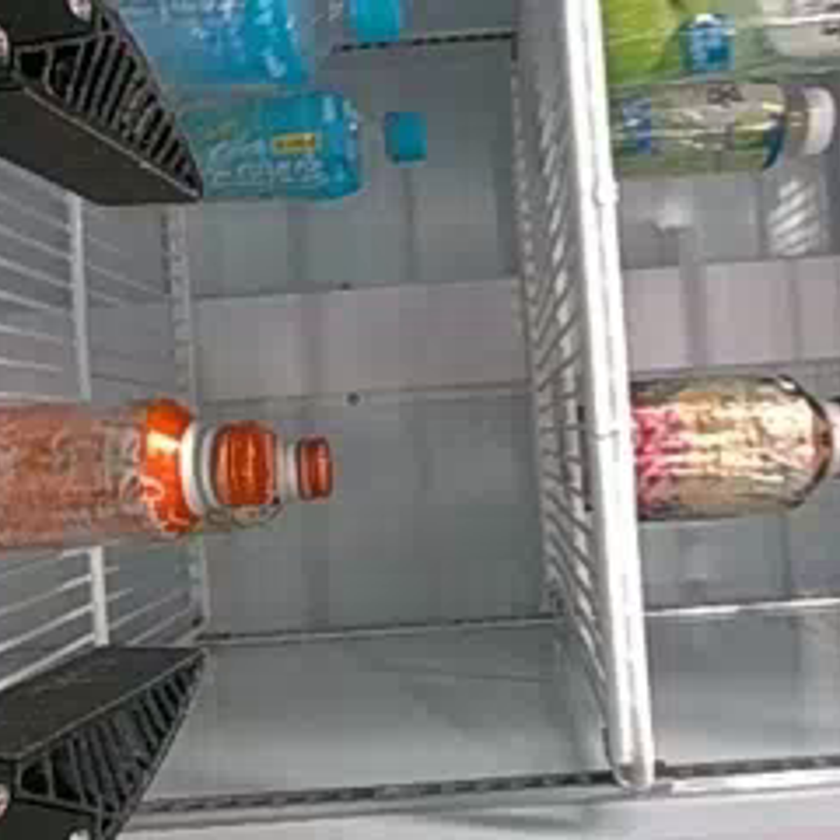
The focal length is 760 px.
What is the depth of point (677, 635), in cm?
54.2
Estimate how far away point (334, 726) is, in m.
0.41
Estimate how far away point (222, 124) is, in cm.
45.4
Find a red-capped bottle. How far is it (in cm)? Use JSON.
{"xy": [740, 449], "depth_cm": 32.7}
